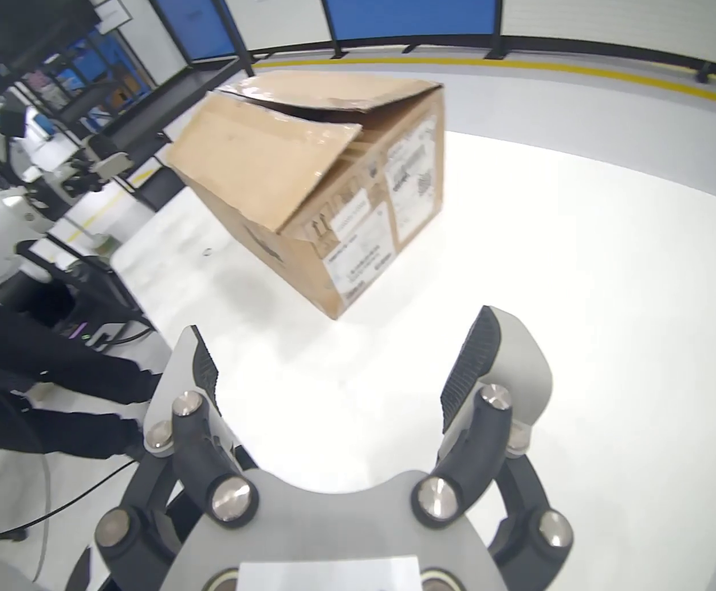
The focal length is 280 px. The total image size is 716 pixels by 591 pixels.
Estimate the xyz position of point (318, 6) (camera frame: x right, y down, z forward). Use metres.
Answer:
(-0.352, -2.563, 2.276)

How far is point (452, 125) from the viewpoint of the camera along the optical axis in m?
1.602

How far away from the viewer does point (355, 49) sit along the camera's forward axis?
2.527 m

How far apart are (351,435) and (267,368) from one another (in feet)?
0.462

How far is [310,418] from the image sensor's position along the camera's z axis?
0.315 metres

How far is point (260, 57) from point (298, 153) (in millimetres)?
4070

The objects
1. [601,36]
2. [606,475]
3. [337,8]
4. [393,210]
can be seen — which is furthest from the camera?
[337,8]

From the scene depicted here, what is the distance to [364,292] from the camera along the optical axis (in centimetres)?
37.9

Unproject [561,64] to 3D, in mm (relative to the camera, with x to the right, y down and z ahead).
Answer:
(1304, -1472, 1647)

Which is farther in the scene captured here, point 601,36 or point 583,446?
point 601,36

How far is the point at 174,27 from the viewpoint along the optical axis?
3120 millimetres

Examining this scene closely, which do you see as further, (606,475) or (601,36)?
(601,36)

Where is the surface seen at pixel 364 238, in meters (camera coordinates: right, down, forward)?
(0.006, -0.062, 0.319)

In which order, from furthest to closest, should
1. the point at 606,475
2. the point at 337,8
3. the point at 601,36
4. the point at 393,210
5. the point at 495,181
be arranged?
the point at 337,8 > the point at 601,36 > the point at 495,181 > the point at 393,210 > the point at 606,475

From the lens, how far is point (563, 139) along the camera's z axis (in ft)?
4.378

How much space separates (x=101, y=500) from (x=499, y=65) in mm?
3174

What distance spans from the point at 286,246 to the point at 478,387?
21.6 cm

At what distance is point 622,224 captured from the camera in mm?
328

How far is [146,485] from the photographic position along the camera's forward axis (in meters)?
0.068

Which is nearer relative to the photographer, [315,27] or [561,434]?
[561,434]

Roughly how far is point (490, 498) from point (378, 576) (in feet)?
0.848

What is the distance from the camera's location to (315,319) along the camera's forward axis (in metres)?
0.379

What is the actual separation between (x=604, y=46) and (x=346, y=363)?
8.147 feet
